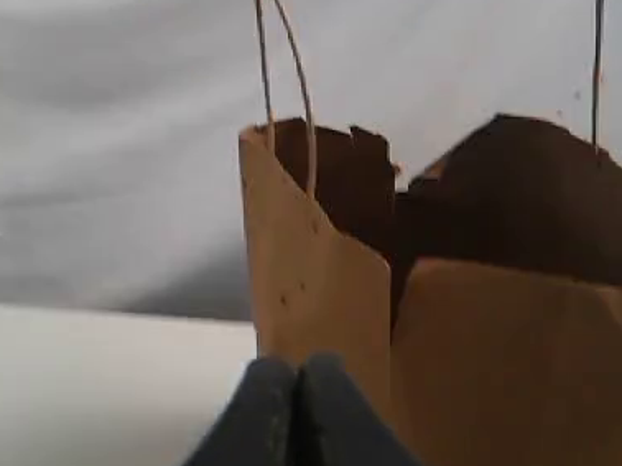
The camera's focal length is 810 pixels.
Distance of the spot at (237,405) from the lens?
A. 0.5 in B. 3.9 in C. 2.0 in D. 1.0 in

B

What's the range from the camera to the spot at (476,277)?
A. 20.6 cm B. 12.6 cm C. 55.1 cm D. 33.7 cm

D

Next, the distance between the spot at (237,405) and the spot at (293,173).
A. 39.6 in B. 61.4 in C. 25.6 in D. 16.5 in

D

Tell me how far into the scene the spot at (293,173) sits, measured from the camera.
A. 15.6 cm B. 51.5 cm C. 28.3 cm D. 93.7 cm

B

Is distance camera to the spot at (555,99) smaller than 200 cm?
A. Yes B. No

A

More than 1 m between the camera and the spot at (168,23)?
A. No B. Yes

A

